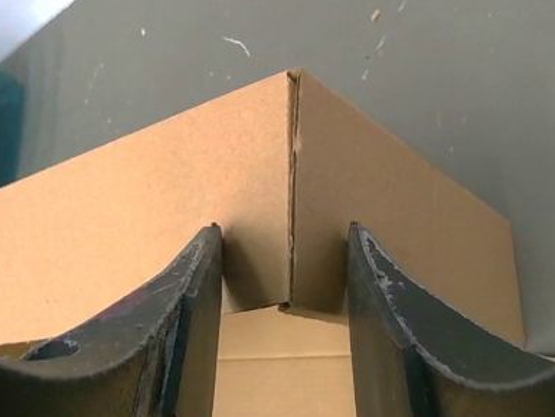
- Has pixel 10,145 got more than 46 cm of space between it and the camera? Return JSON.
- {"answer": true}
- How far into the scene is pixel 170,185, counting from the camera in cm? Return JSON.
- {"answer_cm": 15.9}
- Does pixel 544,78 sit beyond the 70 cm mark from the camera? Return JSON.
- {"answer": false}
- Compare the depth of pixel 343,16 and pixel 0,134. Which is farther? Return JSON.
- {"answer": "pixel 0,134"}
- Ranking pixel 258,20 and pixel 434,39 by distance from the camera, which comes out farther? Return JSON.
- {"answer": "pixel 258,20"}
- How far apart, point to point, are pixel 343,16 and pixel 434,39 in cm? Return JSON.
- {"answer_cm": 7.6}
